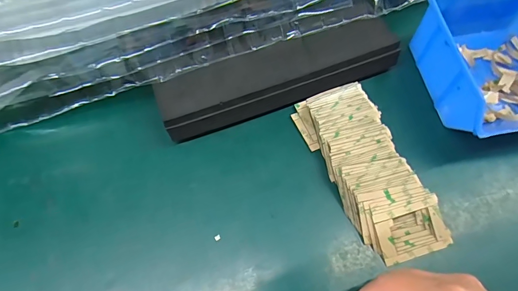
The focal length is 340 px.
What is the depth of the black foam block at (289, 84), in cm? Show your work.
Edge pixels: (160, 116), (394, 34)
Actual size ≈ 22.3 cm
Size in pixels = √((394 - 160)² + (116 - 34)²) = 248 px
Depth = focal length × actual size / size in pixels = 340 × 22.3 / 248 = 30.6 cm
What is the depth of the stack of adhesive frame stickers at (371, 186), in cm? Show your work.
Edge pixels: (320, 93), (423, 255)
Actual size ≈ 15.7 cm
Size in pixels = √((423 - 320)² + (255 - 93)²) = 192 px
Depth = focal length × actual size / size in pixels = 340 × 15.7 / 192 = 27.8 cm
